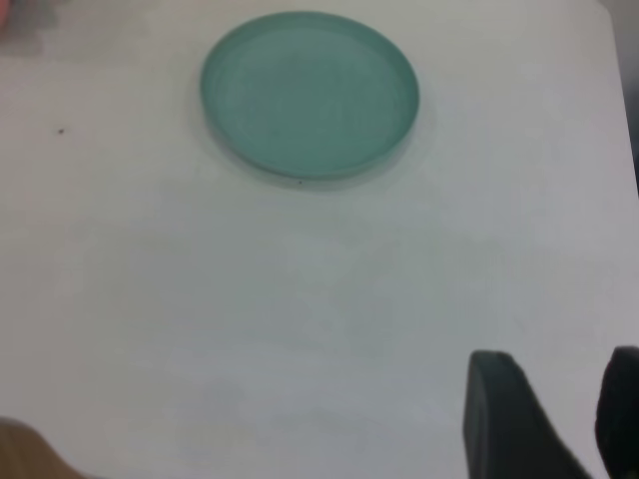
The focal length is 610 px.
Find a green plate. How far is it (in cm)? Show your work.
Pixel: (310, 94)
Opposite edges: (201, 76), (416, 115)
Apparent size = sqrt((416 - 201)^2 + (115 - 76)^2) = 219 px
True size: about 20.6 cm
Depth = focal length * true size / apparent size = 610 * 20.6 / 219 = 57.4 cm
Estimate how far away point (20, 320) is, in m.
0.44
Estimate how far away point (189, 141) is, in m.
0.55
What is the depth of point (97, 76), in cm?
58.0
